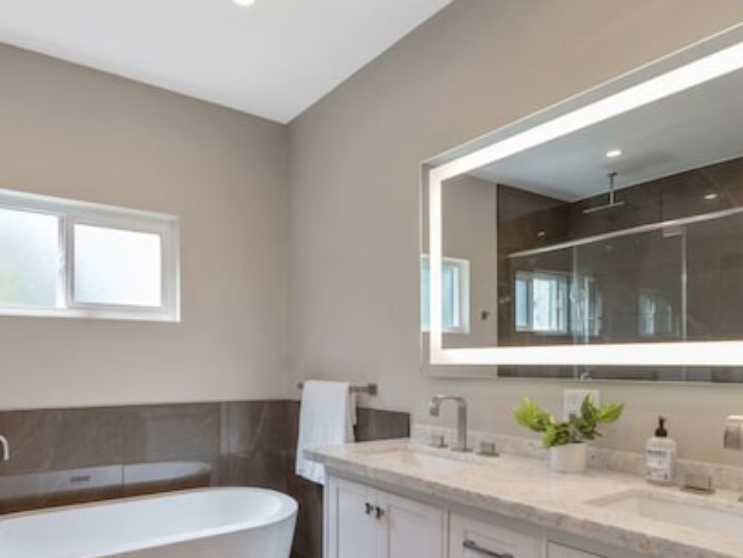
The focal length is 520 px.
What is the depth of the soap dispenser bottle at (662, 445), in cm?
155.9
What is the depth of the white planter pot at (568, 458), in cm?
172.3
